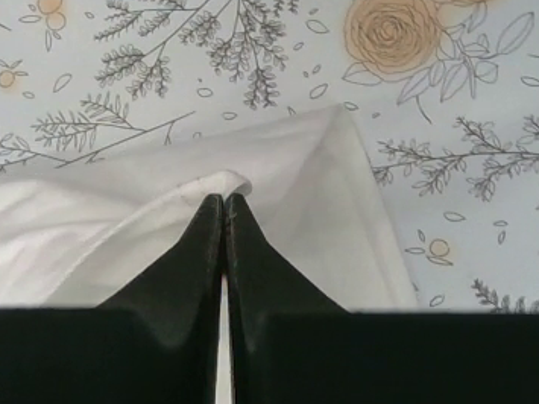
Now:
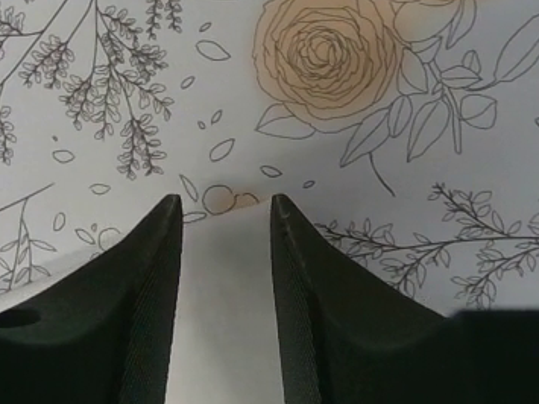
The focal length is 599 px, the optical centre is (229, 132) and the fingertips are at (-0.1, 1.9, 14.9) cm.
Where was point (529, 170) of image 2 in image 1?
[516, 109]
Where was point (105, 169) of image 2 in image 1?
[235, 102]
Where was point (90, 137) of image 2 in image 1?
[226, 80]
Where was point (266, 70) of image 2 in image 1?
[352, 41]
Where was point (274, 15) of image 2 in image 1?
[359, 6]
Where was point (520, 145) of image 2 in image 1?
[511, 93]
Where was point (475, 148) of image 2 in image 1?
[484, 94]
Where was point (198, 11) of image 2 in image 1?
[309, 1]
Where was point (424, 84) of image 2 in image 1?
[453, 53]
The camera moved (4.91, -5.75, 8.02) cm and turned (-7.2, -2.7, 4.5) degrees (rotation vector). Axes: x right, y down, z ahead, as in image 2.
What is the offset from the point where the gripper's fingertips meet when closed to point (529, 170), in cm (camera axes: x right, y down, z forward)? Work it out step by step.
Match in image 1: (516, 109)
Lens distortion: small
With the camera's turn undone = (516, 109) rotated by (7.2, 2.7, -4.5) degrees = (550, 7)
Parallax in y = 7 - 170 = -163 px
Pixels from centre = 7 - 132 = -125 px
Depth = (focal length × move down - pixels from centre × move ahead) / parallax = (599 × (-5.75) - (-125) × 8.02) / (-163) = (-3444.25 - (-1002.5)) / (-163) = -2441.75 / (-163) = 15.0 cm
Right of the camera = (x - centre x) × depth / focal length = (529 - 229) × 15.0 / 599 = 7.5 cm
Down from the camera = (y - centre y) × depth / focal length = (170 - 132) × 15.0 / 599 = 1.0 cm
From the fingertips = (right, down, depth) - fingertips = (7.5, 1.0, 15.0) - (-0.1, 1.9, 14.9) = (7.6, -0.9, 0.1) cm
Would the fingertips close on that exact spot? no
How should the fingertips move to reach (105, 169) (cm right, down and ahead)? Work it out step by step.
Match in image 1: (235, 102)
Lens distortion: small
With the camera's turn undone = (235, 102) rotated by (7.2, 2.7, -4.5) degrees = (258, 24)
Parallax in x = 258 - 105 = 153 px
Pixels from centre = 258 - 229 = 29 px
Depth = (focal length × move right - pixels from centre × move ahead) / parallax = (599 × 4.91 - 29 × 8.02) / 153 = (2941.09 - 232.58) / 153 = 2708.51 / 153 = 17.7 cm
Right of the camera = (x - centre x) × depth / focal length = (105 - 229) × 17.7 / 599 = -3.7 cm
Down from the camera = (y - centre y) × depth / focal length = (169 - 132) × 17.7 / 599 = 1.1 cm
From the fingertips = (right, down, depth) - fingertips = (-3.7, 1.1, 17.7) - (-0.1, 1.9, 14.9) = (-3.6, -0.8, 2.8) cm
Would the fingertips close on that exact spot? no
